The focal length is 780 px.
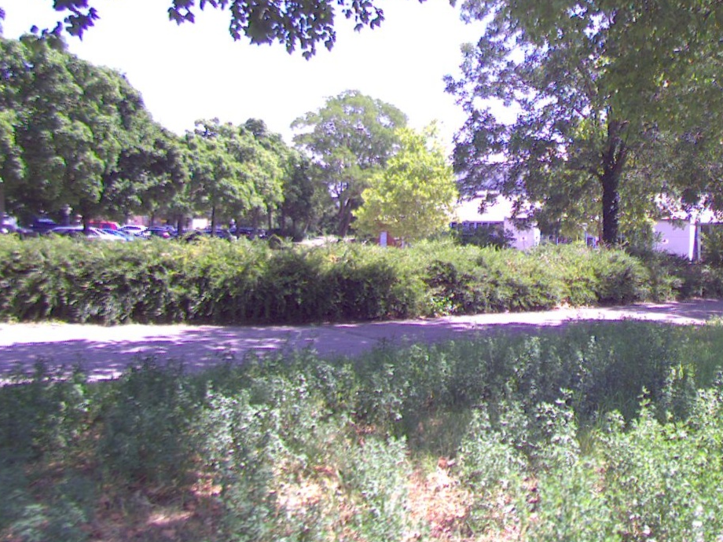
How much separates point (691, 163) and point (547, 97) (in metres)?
6.72

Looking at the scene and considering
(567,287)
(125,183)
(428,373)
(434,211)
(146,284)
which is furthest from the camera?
(434,211)

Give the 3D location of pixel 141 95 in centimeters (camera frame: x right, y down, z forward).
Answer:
(-1181, -930, 4512)

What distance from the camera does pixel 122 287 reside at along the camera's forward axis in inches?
517

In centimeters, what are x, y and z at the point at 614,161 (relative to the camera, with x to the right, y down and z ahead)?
(797, -334, 2368)

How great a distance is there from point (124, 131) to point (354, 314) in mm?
31182

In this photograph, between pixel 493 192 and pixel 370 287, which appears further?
pixel 493 192

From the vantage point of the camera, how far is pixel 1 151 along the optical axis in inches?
1288

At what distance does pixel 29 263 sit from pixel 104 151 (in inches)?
942

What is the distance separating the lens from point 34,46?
6411 millimetres

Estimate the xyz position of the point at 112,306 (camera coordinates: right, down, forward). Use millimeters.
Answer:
(-3751, 519, 12774)

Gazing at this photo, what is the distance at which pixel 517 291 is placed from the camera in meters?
15.6

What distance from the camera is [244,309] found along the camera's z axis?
1297 centimetres

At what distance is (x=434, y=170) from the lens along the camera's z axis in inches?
1935

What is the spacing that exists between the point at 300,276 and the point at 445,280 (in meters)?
3.28

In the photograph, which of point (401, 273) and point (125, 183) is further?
point (125, 183)

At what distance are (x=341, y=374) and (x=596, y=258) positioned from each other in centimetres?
1170

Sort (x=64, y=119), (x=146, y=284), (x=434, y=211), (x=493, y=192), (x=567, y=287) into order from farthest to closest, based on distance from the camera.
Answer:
(x=434, y=211) → (x=64, y=119) → (x=493, y=192) → (x=567, y=287) → (x=146, y=284)

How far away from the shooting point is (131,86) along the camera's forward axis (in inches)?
1677

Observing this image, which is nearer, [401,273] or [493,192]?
[401,273]

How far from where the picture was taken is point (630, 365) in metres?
6.64

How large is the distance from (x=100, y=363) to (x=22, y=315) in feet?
14.6

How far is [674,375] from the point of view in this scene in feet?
21.9
